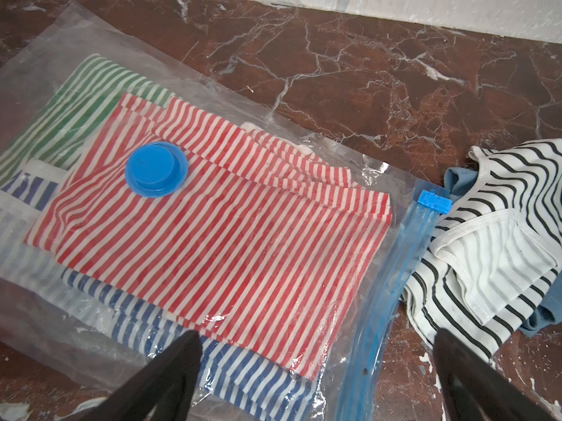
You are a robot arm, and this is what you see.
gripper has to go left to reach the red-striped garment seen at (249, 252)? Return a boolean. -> True
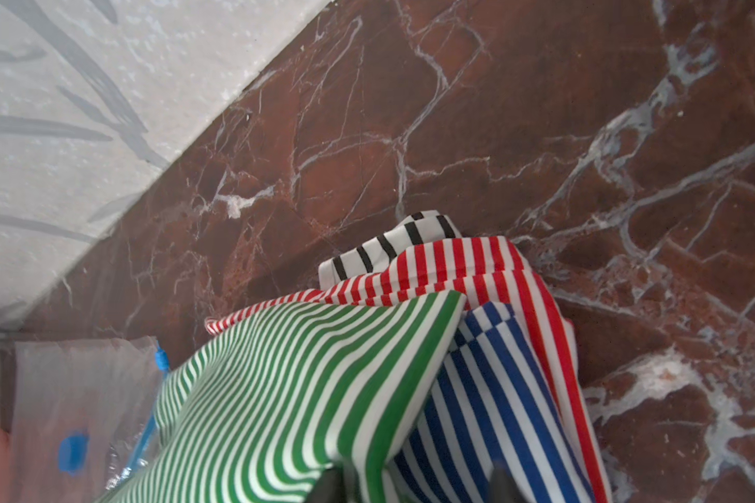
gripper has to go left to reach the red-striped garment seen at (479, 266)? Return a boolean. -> False
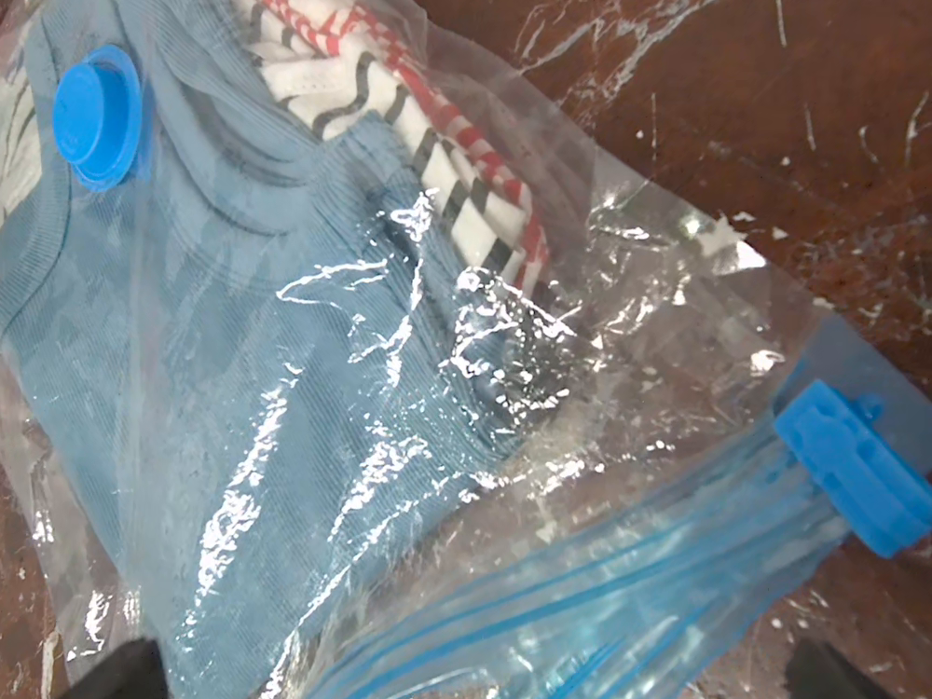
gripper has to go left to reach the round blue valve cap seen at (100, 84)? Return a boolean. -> True
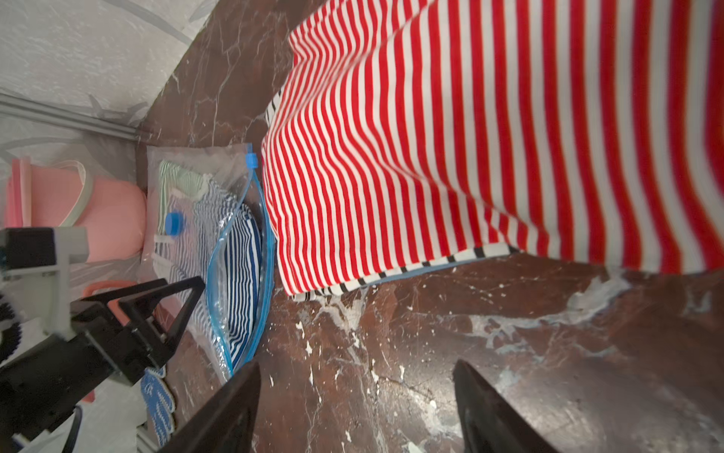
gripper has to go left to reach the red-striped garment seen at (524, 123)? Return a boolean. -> False
